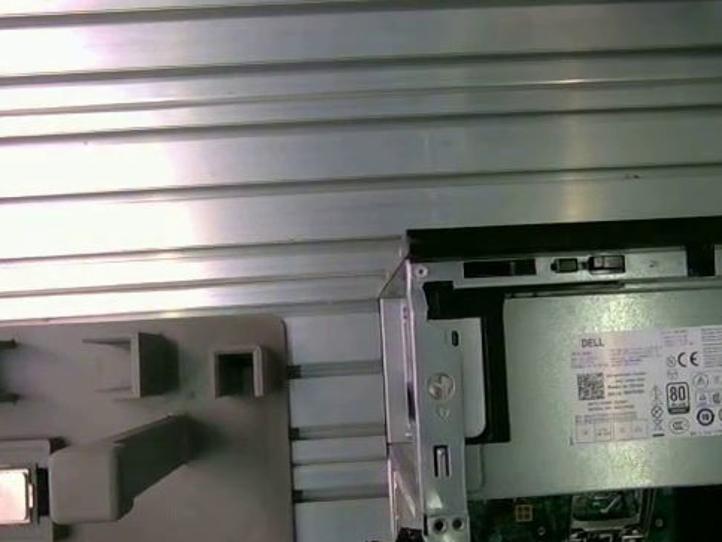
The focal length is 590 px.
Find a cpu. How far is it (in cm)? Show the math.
Location: (6, 496)
Edge pixels: (5, 469), (5, 524)
Size in pixels = 524 - 469 = 55 px
Real size: about 3.4 cm
Depth = focal length * real size / size in pixels = 590 * 3.4 / 55 = 36.5 cm
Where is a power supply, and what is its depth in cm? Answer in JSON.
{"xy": [625, 420], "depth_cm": 22.6}
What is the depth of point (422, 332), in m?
0.213
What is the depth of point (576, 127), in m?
0.393
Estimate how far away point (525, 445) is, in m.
0.225
